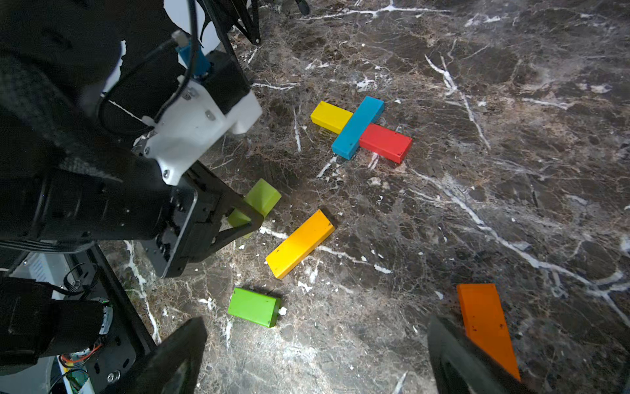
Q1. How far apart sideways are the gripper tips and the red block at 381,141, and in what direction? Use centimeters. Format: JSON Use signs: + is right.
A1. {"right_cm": 8.8}

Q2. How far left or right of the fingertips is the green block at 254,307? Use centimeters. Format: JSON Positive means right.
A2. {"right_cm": -6.9}

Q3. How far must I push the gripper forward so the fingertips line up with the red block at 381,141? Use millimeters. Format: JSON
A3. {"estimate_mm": 227}

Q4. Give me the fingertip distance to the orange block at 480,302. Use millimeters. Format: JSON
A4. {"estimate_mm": 188}

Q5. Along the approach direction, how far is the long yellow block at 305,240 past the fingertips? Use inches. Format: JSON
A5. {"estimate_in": 6.3}

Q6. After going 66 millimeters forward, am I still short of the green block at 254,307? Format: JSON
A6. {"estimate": true}

